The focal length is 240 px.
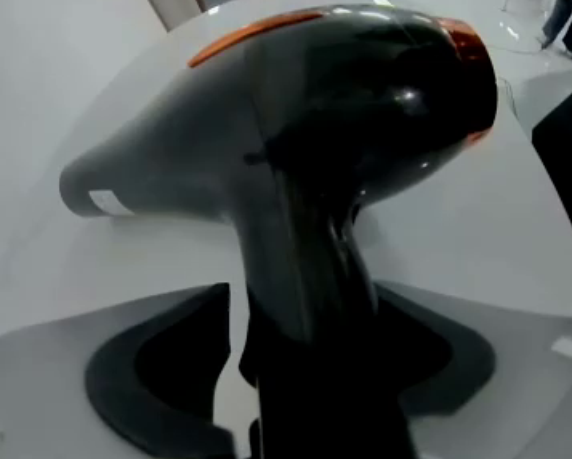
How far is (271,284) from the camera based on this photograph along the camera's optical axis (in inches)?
3.61

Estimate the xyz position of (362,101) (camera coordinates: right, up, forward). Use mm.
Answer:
(23, 38, 63)

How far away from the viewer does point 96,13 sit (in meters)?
0.333

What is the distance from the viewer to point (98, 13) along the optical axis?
338 millimetres

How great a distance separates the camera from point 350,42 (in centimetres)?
5.6

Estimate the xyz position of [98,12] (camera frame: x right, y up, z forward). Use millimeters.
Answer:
(-462, 473, 337)

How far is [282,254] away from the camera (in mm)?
87

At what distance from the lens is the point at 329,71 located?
60 millimetres

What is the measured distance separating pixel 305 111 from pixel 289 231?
41 millimetres

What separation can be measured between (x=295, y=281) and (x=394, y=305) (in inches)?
1.40

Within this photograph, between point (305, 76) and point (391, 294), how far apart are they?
0.082 meters

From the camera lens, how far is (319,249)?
0.278ft

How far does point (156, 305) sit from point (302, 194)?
65 millimetres

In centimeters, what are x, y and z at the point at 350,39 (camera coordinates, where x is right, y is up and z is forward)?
(1.9, 5.6, 5.6)

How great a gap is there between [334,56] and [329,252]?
6.5 cm

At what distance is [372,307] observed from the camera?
90 millimetres

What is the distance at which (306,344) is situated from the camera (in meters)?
0.089

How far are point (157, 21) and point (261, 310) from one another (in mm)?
984
